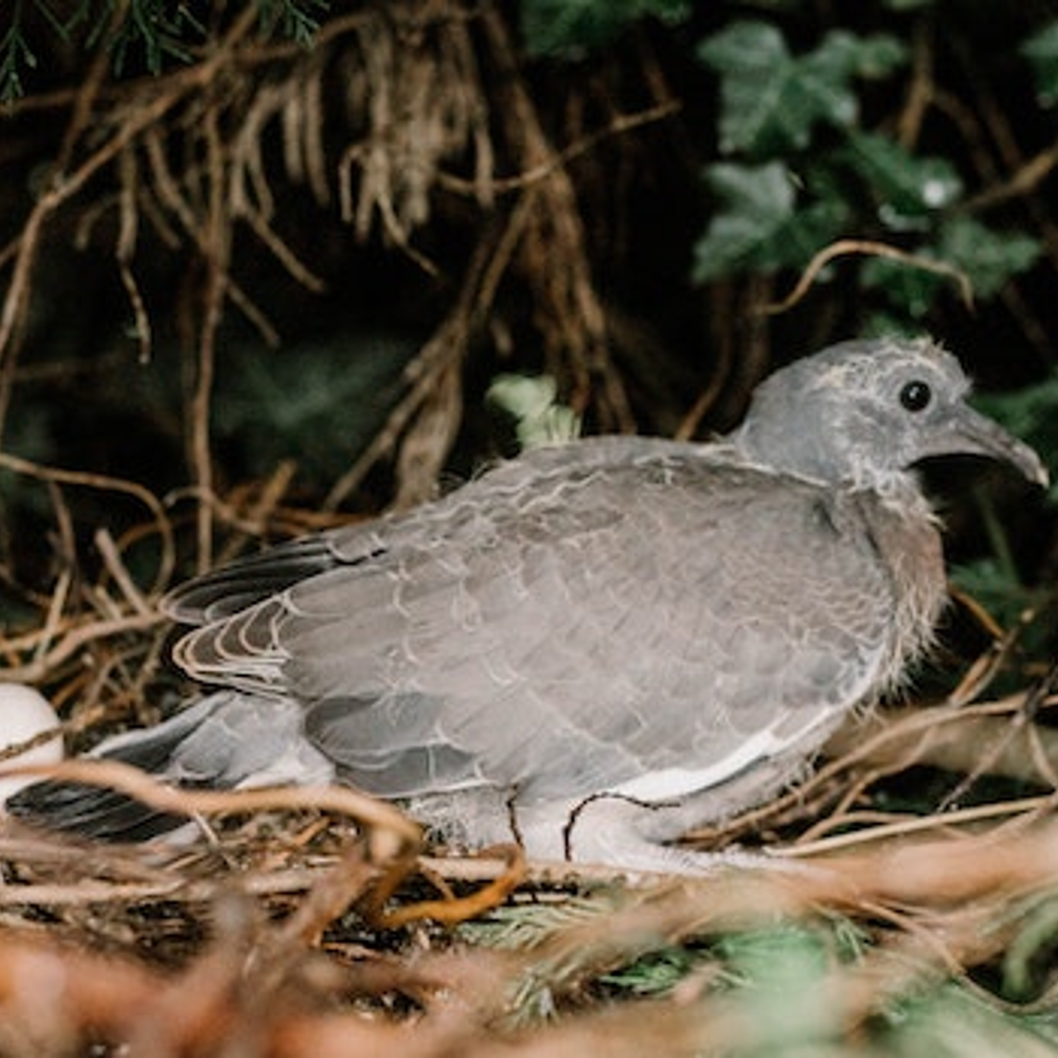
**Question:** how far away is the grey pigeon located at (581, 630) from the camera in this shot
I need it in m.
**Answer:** 0.667 meters from the camera.

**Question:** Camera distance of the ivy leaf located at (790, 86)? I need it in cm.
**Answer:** 75.3 centimeters, roughly.

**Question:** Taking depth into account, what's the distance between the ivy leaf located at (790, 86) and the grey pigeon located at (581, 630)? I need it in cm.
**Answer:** Roughly 19.1 centimeters.

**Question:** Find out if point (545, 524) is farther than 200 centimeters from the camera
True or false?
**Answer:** False

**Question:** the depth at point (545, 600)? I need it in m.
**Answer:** Roughly 0.670 meters from the viewpoint.

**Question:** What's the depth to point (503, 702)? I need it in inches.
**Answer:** 26.1 inches or so.

